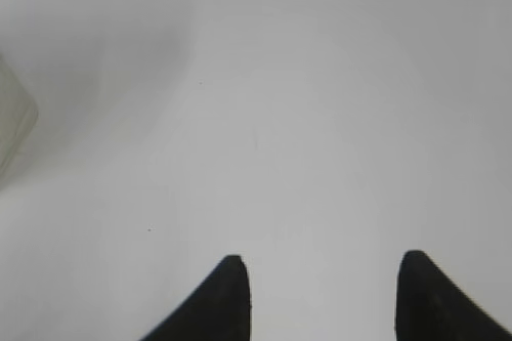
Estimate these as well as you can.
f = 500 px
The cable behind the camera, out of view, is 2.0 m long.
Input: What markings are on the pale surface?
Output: It is mostly plain, with a few tiny dark specks.
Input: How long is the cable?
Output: 2.0 m
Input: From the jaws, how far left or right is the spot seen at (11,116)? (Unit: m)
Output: left: 0.261
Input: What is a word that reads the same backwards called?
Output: A palindrome
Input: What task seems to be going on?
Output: Unclear; the gripper is over a mostly empty surface
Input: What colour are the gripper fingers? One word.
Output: Black
